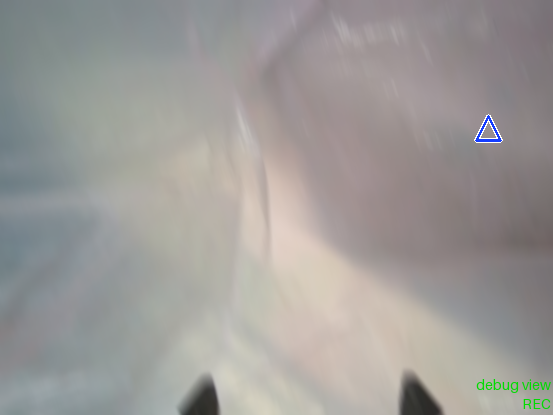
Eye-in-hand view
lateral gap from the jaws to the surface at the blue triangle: Right by 105 mm
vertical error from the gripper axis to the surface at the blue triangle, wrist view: Up by 39 mm
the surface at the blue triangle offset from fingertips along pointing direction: 123 mm
